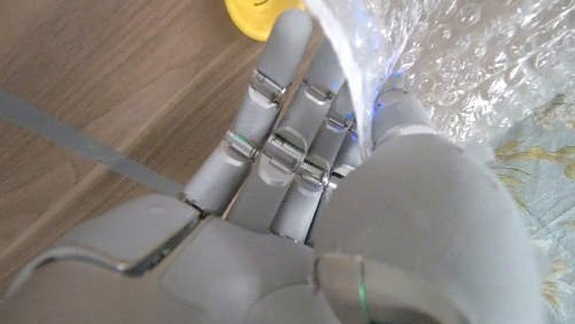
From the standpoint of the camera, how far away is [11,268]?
0.276 metres

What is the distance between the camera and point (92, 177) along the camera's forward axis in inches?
9.51

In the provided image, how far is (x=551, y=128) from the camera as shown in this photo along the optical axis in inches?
14.18

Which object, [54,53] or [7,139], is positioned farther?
[7,139]

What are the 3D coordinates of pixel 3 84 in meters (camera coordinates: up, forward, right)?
(0.046, 0.177, -0.185)

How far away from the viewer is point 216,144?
0.267m

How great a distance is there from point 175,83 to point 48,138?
10.4 cm

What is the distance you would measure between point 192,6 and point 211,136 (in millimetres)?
106

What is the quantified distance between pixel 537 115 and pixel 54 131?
0.588m

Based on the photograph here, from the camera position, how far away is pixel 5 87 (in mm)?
178

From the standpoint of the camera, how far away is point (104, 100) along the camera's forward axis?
204 mm

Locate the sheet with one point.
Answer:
[476, 42]

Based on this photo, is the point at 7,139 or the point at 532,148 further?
the point at 532,148

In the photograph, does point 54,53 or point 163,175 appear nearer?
point 54,53

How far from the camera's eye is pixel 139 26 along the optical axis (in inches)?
7.21

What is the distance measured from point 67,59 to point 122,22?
0.145 ft

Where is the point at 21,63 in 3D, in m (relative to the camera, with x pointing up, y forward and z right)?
(0.058, 0.174, -0.170)

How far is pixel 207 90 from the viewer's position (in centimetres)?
22.8
